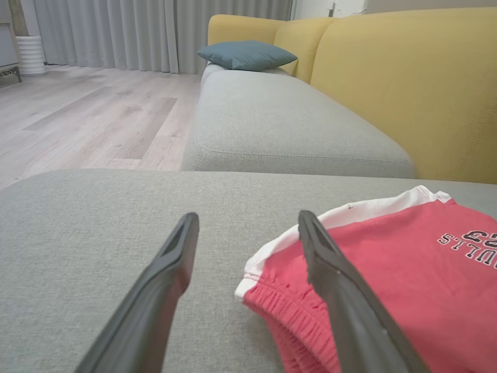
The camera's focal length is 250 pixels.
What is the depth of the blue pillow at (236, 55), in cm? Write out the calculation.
True size ≈ 61.4 cm
Edges: (199, 55), (294, 55)
Size in the image = 294 − 199 = 95 px
Distance from the camera = focal length × true size ÷ size in the image = 250 × 61.4 ÷ 95 = 161.6 cm
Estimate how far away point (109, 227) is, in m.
0.252
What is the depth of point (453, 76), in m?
0.557
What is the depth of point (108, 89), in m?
2.275
